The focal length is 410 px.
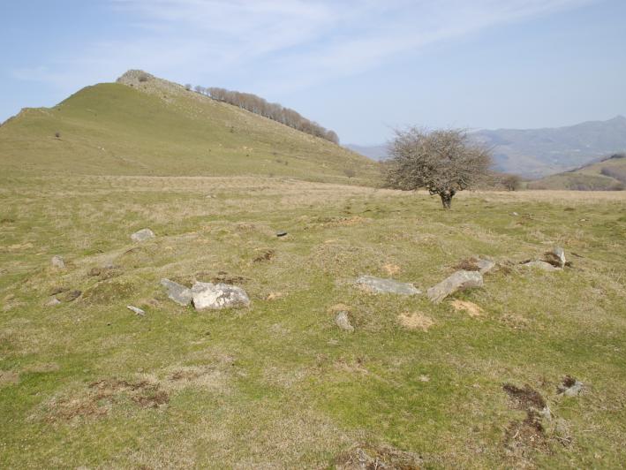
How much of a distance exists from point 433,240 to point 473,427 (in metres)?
17.0

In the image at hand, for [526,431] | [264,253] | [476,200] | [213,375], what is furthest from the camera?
[476,200]

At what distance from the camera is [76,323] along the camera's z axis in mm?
19426

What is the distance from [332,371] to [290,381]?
159 cm

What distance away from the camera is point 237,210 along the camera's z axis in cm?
5283

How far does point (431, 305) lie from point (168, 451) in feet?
44.9

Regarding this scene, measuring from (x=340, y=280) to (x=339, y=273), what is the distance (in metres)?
0.94

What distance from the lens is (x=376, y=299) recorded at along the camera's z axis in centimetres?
2059

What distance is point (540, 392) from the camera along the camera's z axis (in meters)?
13.9

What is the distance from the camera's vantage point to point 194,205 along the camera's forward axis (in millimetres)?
53442

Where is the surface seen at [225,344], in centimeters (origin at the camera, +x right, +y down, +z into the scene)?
(-371, 466, 1719)

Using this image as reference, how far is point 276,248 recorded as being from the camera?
28.8m

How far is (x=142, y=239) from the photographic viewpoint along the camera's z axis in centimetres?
3485

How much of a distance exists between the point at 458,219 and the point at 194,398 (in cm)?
3589

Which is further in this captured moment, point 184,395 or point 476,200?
point 476,200

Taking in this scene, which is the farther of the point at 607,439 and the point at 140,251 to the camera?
the point at 140,251

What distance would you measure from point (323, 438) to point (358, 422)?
4.16 ft

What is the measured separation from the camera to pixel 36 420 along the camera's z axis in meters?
12.4

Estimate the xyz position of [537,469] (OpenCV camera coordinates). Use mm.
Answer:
(5853, 6122, 10655)

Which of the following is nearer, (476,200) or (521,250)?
(521,250)

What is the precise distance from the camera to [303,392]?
13.7 metres

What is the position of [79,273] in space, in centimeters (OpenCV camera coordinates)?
(-1456, 240, 2526)

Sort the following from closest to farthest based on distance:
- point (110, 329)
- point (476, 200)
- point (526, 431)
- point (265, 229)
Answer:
1. point (526, 431)
2. point (110, 329)
3. point (265, 229)
4. point (476, 200)
